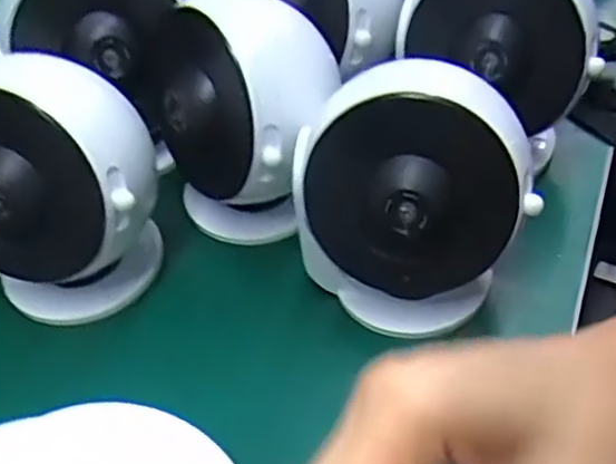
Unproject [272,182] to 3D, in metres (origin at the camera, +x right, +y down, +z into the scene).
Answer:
(-0.017, -0.025, 0.380)

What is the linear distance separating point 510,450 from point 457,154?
0.590 feet

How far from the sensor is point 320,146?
331mm

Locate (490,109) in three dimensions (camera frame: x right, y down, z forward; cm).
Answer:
(8.5, -5.7, 34.1)

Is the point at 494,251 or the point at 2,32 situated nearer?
the point at 494,251

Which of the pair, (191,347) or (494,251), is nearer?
(494,251)

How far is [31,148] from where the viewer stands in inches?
13.61

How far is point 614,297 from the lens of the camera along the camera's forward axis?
1.875 feet

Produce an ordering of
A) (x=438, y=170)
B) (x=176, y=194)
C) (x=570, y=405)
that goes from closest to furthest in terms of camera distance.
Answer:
1. (x=570, y=405)
2. (x=438, y=170)
3. (x=176, y=194)

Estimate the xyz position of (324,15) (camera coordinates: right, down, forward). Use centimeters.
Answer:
(1.0, -12.2, 43.0)

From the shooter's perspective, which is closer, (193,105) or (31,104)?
(31,104)

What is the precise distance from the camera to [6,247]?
0.374 m

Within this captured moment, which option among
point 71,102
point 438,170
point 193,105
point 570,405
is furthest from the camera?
point 193,105

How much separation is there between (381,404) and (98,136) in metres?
0.234

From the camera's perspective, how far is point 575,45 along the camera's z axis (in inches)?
14.80

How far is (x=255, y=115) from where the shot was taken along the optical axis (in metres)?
0.357

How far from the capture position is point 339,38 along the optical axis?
425 mm

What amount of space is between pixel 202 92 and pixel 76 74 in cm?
5.8

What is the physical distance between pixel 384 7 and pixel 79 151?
0.190 metres

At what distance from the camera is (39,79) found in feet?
1.146

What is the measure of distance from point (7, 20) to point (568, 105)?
310 mm

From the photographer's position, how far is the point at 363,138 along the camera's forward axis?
322 mm

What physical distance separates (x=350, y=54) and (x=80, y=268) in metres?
0.190
